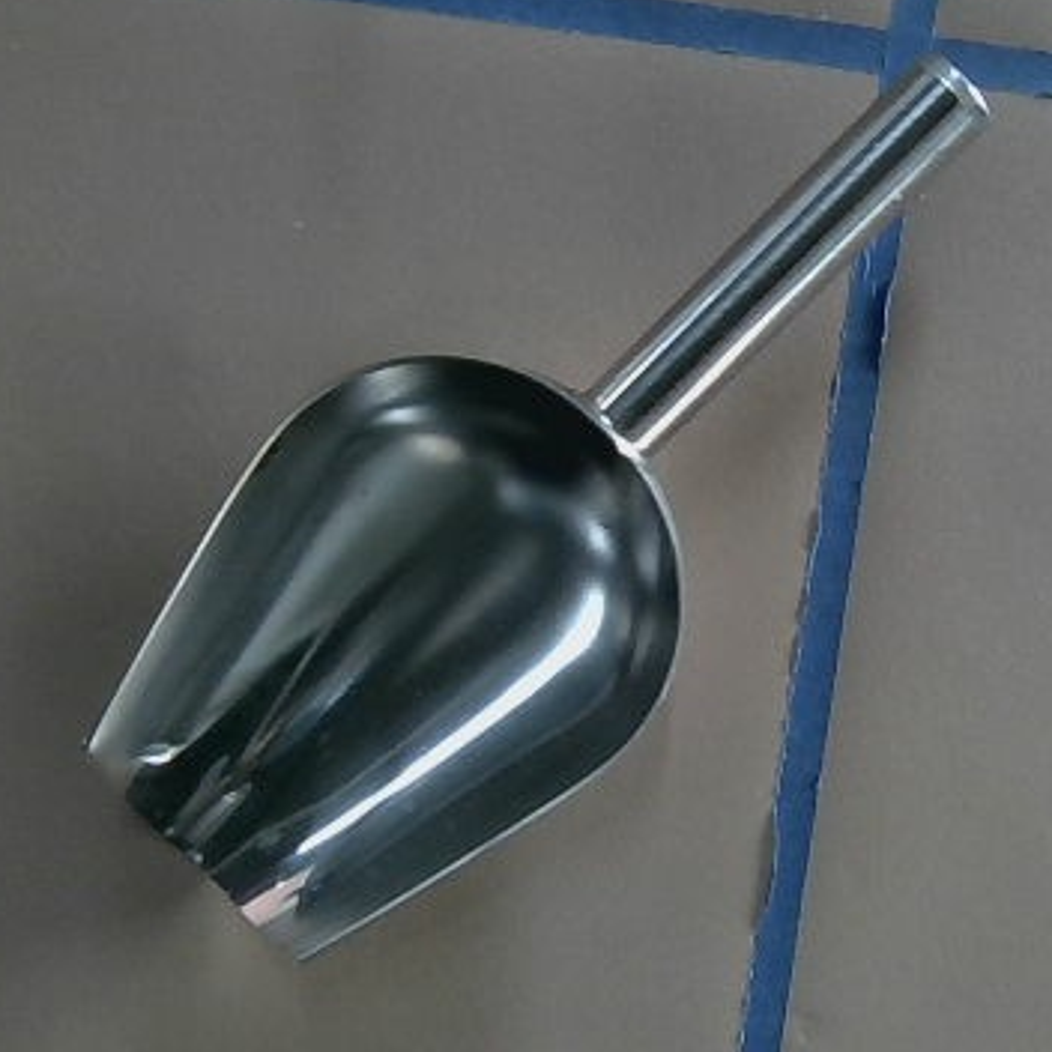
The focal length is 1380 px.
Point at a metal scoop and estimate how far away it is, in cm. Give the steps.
Pixel: (419, 626)
Opposite edges: (185, 854), (963, 76)
Apparent span = √((963 - 185)² + (854 - 76)²) = 1100 px
Physical span ≈ 23.9 cm
Distance = focal length · physical span / apparent span = 1380 · 23.9 / 1100 = 30.0 cm
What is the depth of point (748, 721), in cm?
32.8
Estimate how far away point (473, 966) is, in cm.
33.3
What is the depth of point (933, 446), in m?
0.322
